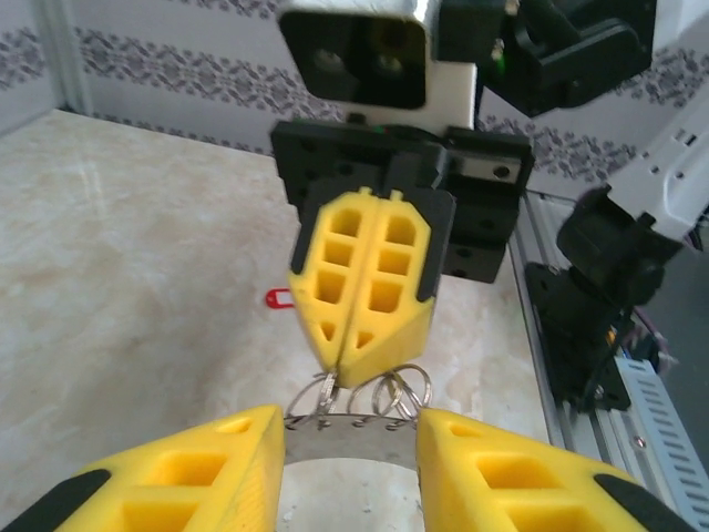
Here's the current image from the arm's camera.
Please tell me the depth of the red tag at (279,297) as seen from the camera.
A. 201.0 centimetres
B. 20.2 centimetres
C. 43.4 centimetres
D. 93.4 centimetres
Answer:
C
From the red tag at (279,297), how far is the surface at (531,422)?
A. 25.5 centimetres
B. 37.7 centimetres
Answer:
A
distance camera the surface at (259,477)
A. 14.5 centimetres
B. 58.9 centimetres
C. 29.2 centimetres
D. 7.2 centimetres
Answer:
D
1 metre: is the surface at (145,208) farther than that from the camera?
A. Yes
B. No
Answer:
B
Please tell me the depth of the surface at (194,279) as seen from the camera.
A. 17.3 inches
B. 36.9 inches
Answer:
A
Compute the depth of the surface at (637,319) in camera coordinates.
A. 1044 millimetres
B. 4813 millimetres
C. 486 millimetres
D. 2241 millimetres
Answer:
C
